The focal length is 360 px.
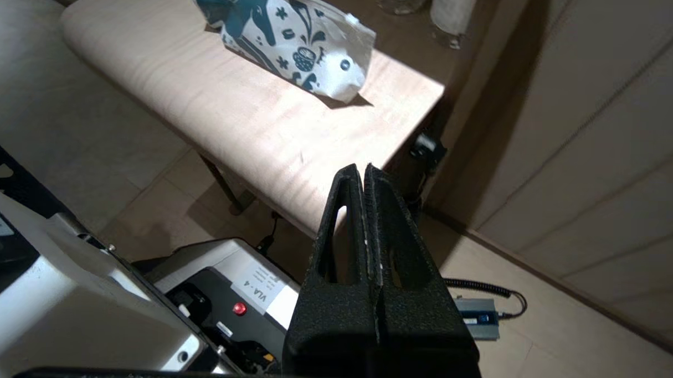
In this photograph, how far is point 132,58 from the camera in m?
0.429

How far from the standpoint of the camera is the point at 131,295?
342 mm

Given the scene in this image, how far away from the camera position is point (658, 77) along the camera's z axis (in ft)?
1.525

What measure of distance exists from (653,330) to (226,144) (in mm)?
1156

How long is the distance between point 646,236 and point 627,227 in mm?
32

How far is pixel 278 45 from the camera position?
37.1 cm

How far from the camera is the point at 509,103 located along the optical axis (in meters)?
0.631

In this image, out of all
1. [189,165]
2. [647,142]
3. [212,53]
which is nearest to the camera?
[212,53]

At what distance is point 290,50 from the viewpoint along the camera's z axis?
14.55 inches

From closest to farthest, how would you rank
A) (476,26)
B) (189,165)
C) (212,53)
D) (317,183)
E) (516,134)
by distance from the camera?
(476,26), (317,183), (212,53), (516,134), (189,165)

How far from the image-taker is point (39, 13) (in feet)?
5.684

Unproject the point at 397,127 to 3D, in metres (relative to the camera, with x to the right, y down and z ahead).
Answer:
(0.061, -0.063, 0.367)

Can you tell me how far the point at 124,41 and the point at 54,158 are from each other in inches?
47.60

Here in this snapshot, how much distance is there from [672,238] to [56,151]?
1.844m

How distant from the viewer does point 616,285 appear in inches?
34.32

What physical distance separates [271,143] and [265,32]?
4.56 inches

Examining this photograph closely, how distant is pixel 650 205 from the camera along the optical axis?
62.9 centimetres

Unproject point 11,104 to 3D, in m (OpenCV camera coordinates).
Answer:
(-1.379, -0.356, 1.475)

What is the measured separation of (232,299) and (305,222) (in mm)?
558

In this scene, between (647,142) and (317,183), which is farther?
(647,142)

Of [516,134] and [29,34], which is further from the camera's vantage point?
[29,34]

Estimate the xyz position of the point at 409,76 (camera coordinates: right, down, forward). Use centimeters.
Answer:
(7.9, -12.5, 39.6)
